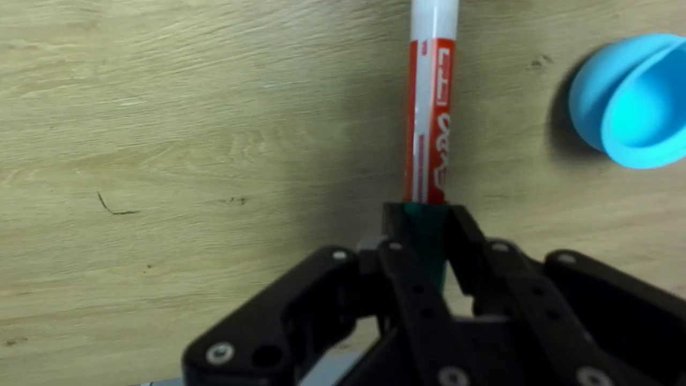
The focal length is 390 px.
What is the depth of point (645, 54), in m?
0.295
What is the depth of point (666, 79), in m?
0.319
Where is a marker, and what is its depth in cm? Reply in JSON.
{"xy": [432, 118], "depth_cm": 15.7}
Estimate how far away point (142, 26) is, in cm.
30.6
